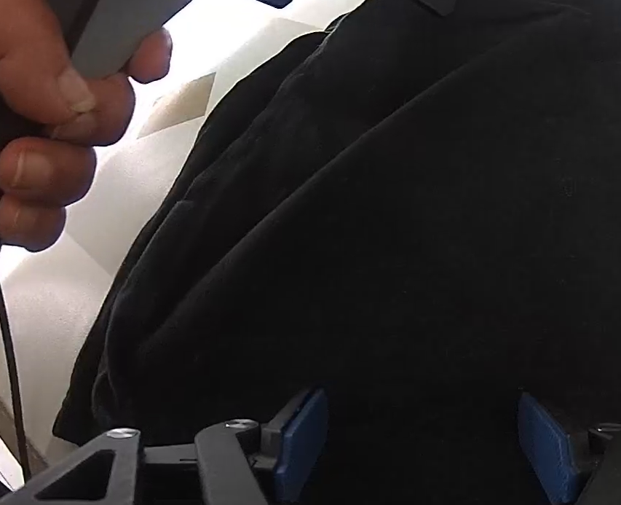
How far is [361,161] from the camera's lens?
0.20 metres

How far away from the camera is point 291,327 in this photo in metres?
0.18

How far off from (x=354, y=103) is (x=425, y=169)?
2.01 inches

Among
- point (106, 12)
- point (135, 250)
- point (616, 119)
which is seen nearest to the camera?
point (106, 12)

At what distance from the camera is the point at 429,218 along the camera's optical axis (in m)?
0.18

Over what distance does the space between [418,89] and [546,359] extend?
0.13m

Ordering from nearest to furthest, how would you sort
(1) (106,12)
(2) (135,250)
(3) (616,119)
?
(1) (106,12)
(3) (616,119)
(2) (135,250)

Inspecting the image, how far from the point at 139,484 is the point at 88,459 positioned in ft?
0.04

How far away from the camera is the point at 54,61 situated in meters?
0.12

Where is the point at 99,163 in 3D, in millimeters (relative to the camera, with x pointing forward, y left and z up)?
(297, 124, 51)

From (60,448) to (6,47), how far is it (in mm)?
161

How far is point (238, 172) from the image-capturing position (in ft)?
0.72

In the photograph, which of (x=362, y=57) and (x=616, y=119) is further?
(x=362, y=57)

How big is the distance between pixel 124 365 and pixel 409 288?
4.06 inches

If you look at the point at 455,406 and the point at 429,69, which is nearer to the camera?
the point at 455,406

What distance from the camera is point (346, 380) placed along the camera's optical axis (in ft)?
0.53

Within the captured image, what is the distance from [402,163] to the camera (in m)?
0.20

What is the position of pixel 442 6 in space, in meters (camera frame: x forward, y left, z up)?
(0.190, -0.047, 0.095)

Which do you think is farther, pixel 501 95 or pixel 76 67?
pixel 501 95

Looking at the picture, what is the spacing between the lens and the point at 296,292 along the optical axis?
181 mm

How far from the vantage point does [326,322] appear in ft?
0.57

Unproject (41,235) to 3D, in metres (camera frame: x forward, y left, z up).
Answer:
(0.142, 0.078, 0.005)

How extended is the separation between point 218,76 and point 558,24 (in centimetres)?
19.1
